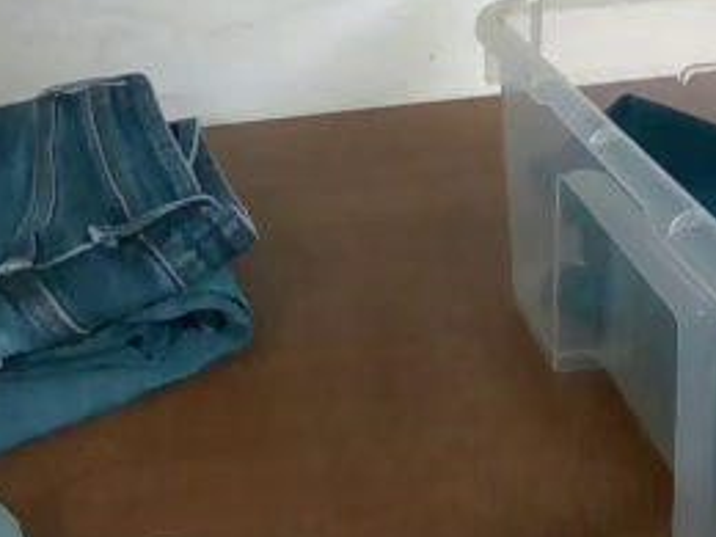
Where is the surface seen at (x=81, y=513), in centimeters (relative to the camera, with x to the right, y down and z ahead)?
(-10.1, 8.9, 32.5)

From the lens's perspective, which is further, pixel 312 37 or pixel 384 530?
pixel 312 37

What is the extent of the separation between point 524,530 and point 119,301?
18.6 centimetres

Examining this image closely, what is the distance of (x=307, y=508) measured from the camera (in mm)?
326

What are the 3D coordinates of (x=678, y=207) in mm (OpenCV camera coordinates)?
(81, -16, 231)

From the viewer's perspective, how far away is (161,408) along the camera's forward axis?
0.371 meters

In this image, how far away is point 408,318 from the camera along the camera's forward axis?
0.418 metres

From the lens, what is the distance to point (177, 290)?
386 mm

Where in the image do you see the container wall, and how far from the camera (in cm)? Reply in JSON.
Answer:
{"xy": [626, 307], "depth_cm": 33.3}

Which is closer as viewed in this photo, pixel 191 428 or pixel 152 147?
pixel 191 428

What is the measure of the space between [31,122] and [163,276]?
0.165 metres

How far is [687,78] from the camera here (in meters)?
0.405

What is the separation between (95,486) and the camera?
1.098 feet

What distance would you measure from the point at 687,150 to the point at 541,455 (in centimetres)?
13.5

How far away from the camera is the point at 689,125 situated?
369mm

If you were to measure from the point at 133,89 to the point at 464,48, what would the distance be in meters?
0.236

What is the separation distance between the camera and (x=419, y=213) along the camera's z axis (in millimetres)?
498

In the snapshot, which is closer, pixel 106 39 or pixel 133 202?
pixel 133 202
